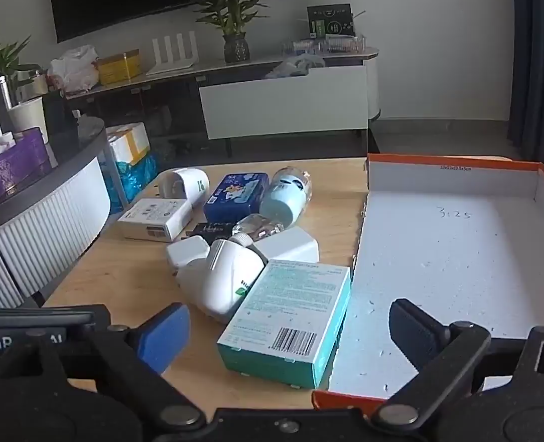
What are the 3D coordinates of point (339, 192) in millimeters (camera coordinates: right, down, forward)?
(85, -35, 467)

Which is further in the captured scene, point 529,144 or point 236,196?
point 529,144

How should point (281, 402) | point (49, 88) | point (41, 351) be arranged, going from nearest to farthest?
1. point (41, 351)
2. point (281, 402)
3. point (49, 88)

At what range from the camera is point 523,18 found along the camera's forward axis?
111.0 centimetres

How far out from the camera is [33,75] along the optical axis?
4.825ft

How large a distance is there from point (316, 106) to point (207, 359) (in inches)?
44.01

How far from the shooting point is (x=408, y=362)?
0.238 meters

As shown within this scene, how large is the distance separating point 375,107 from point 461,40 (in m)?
0.593

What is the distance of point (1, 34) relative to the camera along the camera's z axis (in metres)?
1.612

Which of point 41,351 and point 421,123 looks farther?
point 421,123

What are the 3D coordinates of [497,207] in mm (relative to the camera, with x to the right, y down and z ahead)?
(262, -15, 382)

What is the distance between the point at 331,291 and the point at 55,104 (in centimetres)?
82.7

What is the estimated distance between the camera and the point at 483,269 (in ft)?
0.994

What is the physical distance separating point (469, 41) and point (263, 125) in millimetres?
1026

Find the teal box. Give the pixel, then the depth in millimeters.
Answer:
(287, 317), 256 millimeters

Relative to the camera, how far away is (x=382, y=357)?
246mm

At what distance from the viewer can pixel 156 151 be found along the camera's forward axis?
1.590 meters

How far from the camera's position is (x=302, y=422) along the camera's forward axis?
0.182 feet
